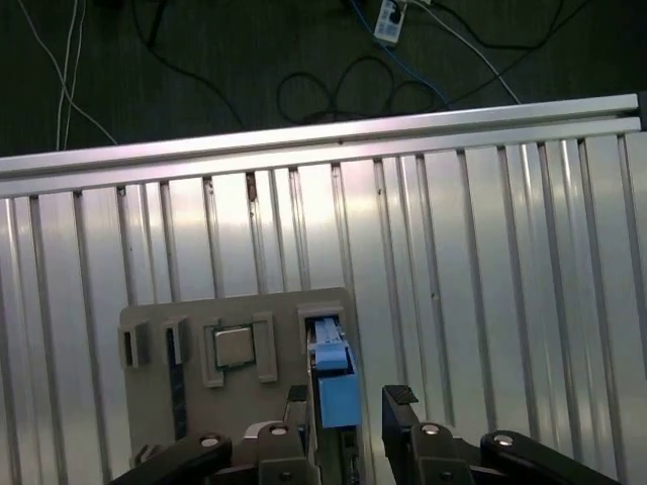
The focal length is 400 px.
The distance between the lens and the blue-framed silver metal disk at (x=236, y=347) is 0.35 metres.
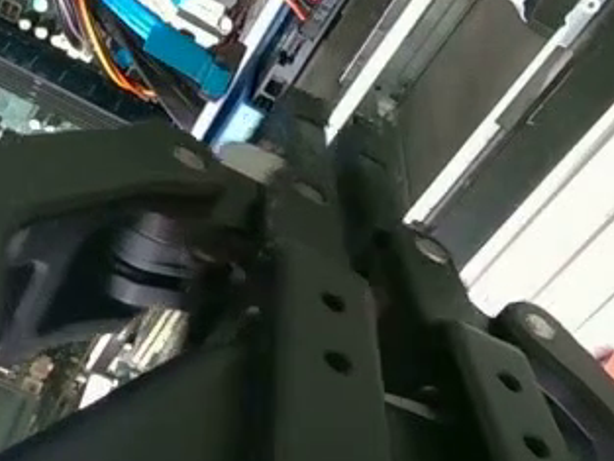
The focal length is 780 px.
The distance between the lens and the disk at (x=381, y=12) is 0.25 metres.
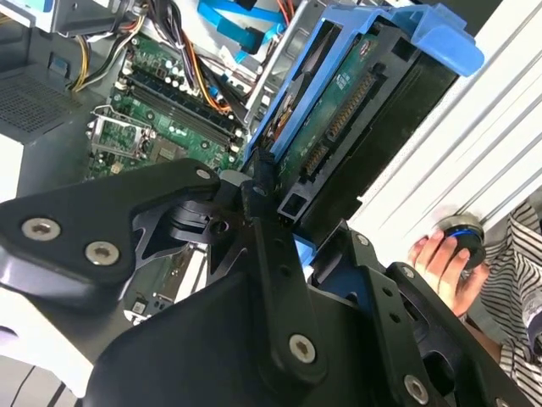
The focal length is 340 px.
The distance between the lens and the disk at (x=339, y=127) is 0.12 metres.
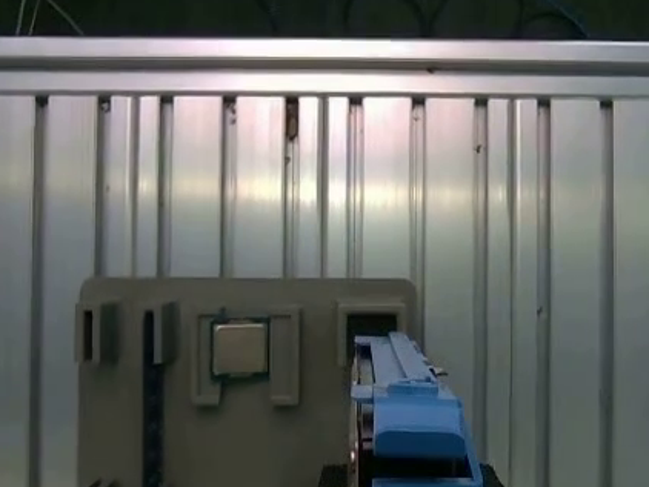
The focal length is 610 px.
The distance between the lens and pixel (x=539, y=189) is 0.38 metres.
